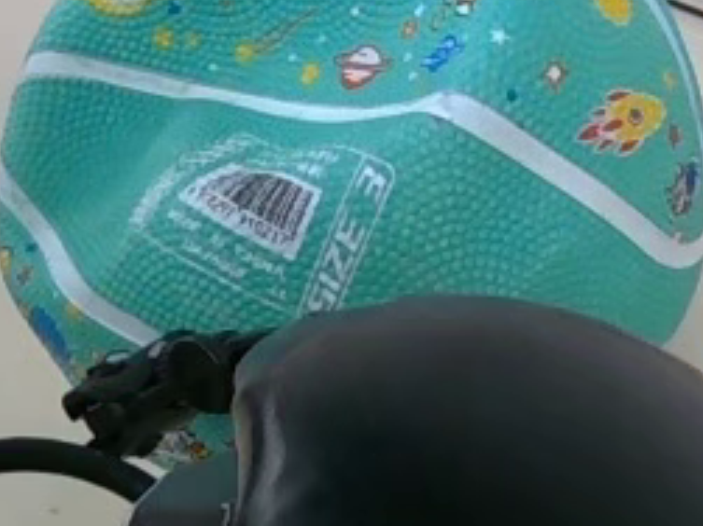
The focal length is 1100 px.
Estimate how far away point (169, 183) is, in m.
0.230
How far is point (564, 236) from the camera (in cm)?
21.7
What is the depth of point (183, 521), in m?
0.071
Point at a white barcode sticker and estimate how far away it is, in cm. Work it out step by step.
Position in the image: (259, 205)
Edges: (235, 233), (267, 171)
Size in pixels = sqrt((267 - 235)**2 + (233 - 171)**2) = 70 px
Physical size ~ 1.4 cm
Depth = focal length * physical size / size in pixels = 1100 * 1.4 / 70 = 22.0 cm
